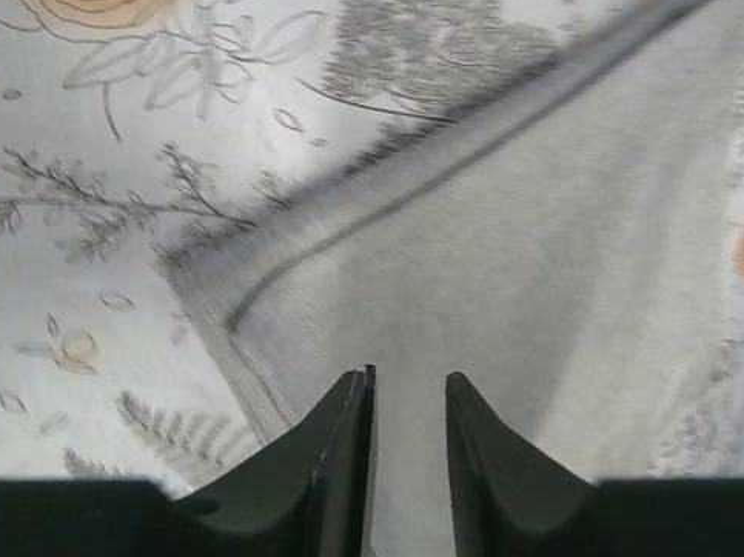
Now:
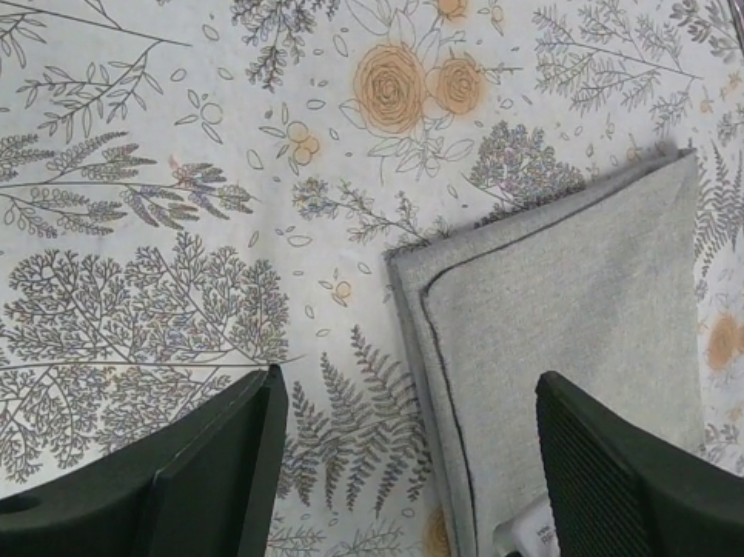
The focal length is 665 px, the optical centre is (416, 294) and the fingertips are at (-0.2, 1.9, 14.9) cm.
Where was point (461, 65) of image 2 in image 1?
out of view
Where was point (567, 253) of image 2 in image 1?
[521, 183]
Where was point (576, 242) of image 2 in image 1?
[537, 162]
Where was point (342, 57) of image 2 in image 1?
out of view
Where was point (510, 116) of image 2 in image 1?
out of view
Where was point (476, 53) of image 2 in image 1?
out of view
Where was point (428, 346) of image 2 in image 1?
[259, 402]
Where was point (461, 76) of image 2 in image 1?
out of view
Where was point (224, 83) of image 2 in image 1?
out of view
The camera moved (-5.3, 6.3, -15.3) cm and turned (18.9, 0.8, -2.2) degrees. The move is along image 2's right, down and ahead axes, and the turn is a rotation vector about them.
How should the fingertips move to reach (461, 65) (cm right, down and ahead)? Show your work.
Match in image 1: out of view, so can't triangulate
Estimated depth ≈ 32.1 cm
Right of the camera = (x - centre x) × depth / focal length = (461 - 416) × 32.1 / 665 = 2.2 cm
Down from the camera = (y - centre y) × depth / focal length = (65 - 294) × 32.1 / 665 = -11.1 cm
Offset = (right, down, depth) - fingertips = (2.2, -11.1, 32.1) - (-0.2, 1.9, 14.9) = (2.4, -13.0, 17.2) cm
Between the fingers? no
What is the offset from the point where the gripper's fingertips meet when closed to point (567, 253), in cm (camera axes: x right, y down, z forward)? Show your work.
Match in image 1: (521, 183)
Lens distortion: small
Corrected for the turn = (521, 183) rotated by (-18.9, -0.8, 2.2) degrees = (511, 408)
Shift in y = 408 - 253 = 155 px
Pixels from centre = 408 - 294 = 114 px
Depth = (focal length × move down - pixels from centre × move ahead) / shift = (665 × 6.3 - 114 × (-15.3)) / 155 = (4189.5 - (-1744.2)) / 155 = 5933.7 / 155 = 38.3 cm
Right of the camera = (x - centre x) × depth / focal length = (567 - 416) × 38.3 / 665 = 8.7 cm
Down from the camera = (y - centre y) × depth / focal length = (253 - 294) × 38.3 / 665 = -2.4 cm
Offset = (right, down, depth) - fingertips = (8.7, -2.4, 38.3) - (-0.2, 1.9, 14.9) = (8.9, -4.3, 23.4) cm
Between the fingers? no
